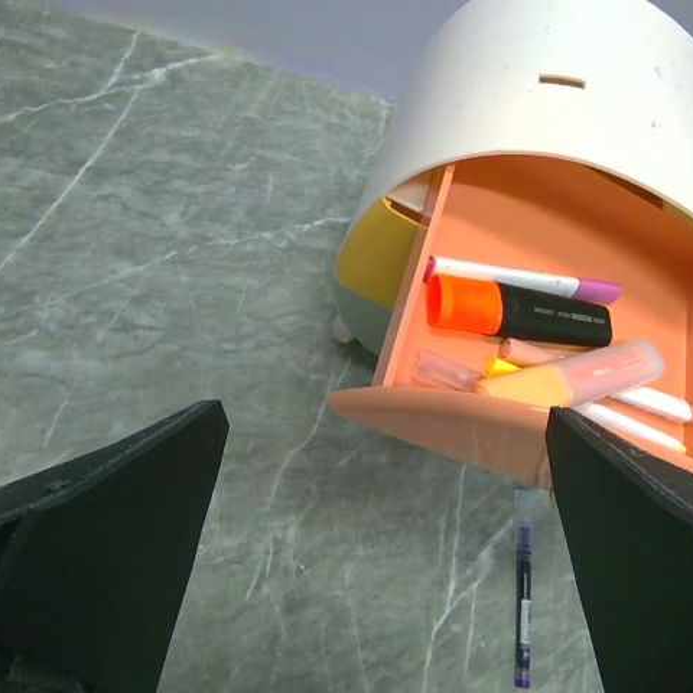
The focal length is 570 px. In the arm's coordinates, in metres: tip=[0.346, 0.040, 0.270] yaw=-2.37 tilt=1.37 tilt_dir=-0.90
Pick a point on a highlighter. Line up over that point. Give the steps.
Highlighter: pixel (481, 306)
Going straight down, the gripper lands at: (235, 540)
Gap right in the image ≈ 0.072 m
Gap up in the image ≈ 0.086 m
Image right, in the arm's axes = (cos(yaw), sin(yaw)) = (cos(-2.37), sin(-2.37)) = (-0.717, -0.697)
Image up, in the arm's axes = (-sin(yaw), cos(yaw)) = (0.697, -0.717)
Move = gap right × image right + gap up × image up = 0.072 × (-0.717, -0.697) + 0.086 × (0.697, -0.717) = (0.008, -0.112) m
New position = tip + move = (0.346, 0.040) + (0.008, -0.112) = (0.354, -0.072) m
Distance to move = √(0.008² + (-0.112)²) = 0.112 m
Lined up before the move (within 0.02 m)? 0.112 ≥ 0.02, so no
